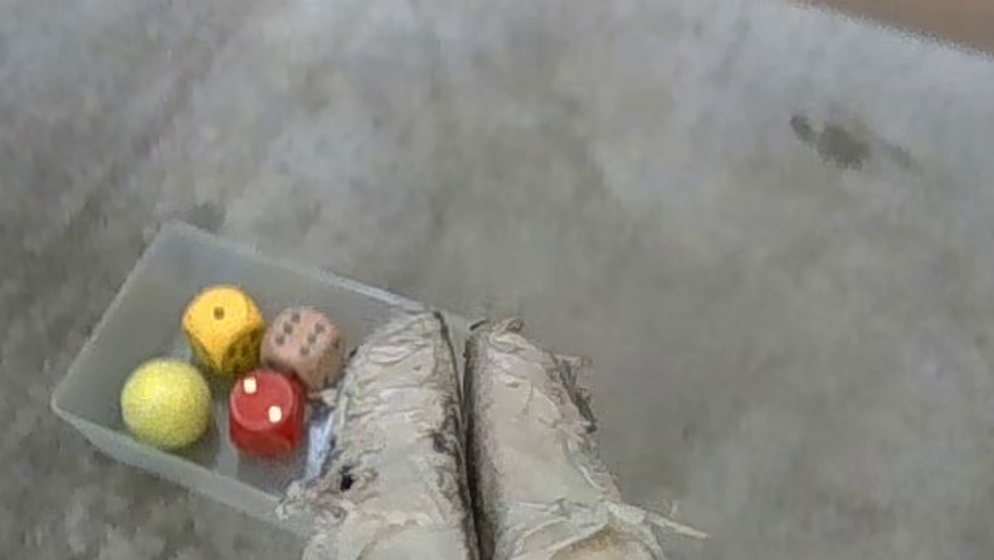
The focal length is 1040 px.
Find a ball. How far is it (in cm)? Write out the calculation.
Position in the image: (166, 399)
Edge pixels: (121, 404), (211, 404)
Size in the image = 211 − 121 = 90 px
Actual size ≈ 6.4 cm
Distance = focal length × actual size / size in the image = 1040 × 6.4 / 90 = 74.0 cm
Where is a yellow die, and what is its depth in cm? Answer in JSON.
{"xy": [224, 319], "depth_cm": 76.8}
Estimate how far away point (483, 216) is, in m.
0.865
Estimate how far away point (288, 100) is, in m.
0.938
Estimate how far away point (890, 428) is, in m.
0.755
